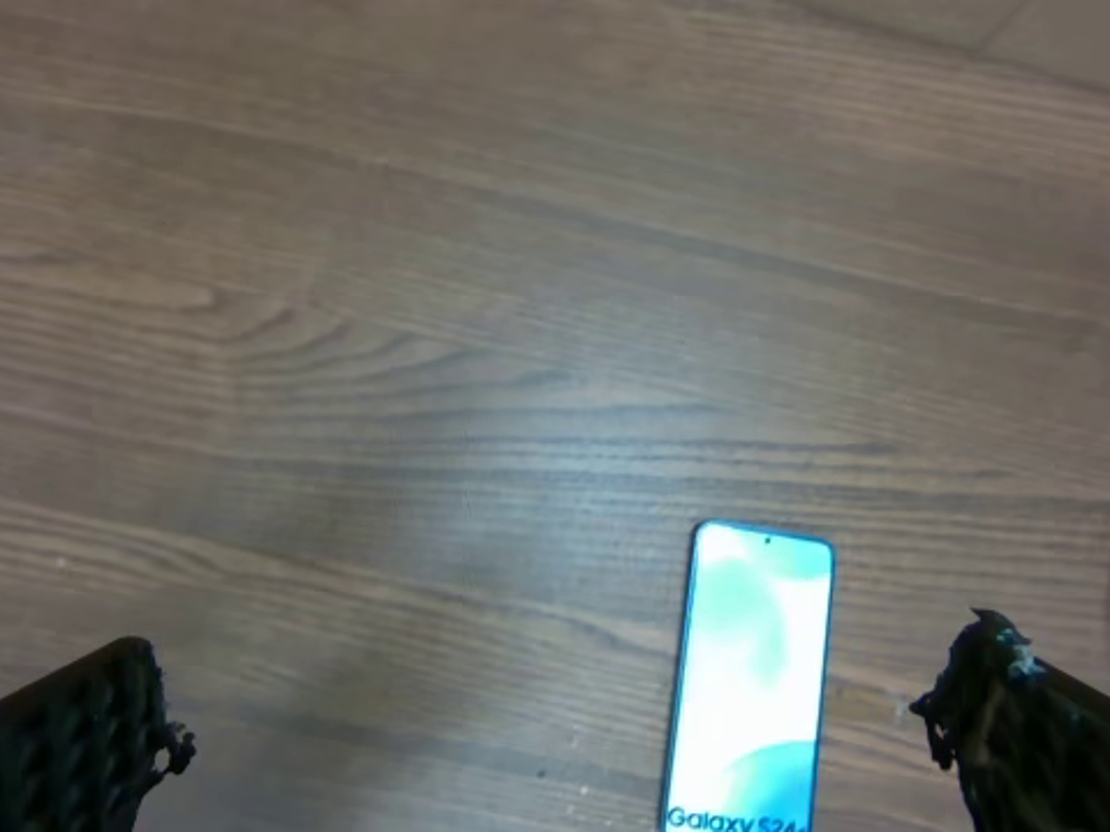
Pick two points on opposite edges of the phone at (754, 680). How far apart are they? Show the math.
Physical size: about 7.4 cm
Opposite edges: (679, 673), (821, 688)
Size in the image = sqrt((821 - 679)^2 + (688 - 673)^2) = 143 px
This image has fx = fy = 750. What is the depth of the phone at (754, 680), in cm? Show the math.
Distance = focal length * physical size / size in the image = 750 * 7.4 / 143 = 38.8 cm
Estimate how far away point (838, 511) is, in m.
0.405
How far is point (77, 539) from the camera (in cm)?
35.5
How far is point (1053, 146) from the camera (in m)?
0.459
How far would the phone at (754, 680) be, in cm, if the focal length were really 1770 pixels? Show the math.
Distance = focal length * physical size / size in the image = 1770 * 7.4 / 143 = 91.6 cm
